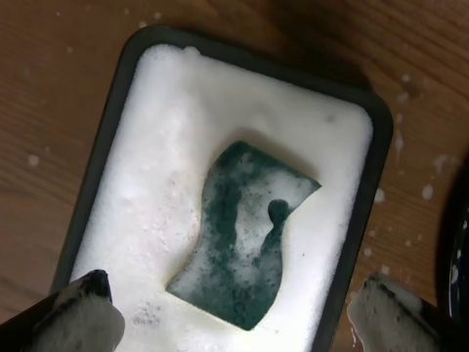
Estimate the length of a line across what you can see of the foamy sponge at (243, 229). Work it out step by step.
Physical size ≈ 11.4 cm
Edges: (209, 313), (273, 157)
Size in the image = √((273 − 209)² + (313 − 157)²) = 169 px
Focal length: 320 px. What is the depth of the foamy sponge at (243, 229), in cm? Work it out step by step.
Depth = focal length × physical size / size in the image = 320 × 11.4 / 169 = 21.6 cm
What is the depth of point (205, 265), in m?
0.213
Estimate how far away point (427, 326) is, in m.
0.066
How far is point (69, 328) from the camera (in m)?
0.075
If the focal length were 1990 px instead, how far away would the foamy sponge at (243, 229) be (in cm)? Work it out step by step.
Depth = focal length × physical size / size in the image = 1990 × 11.4 / 169 = 134.2 cm
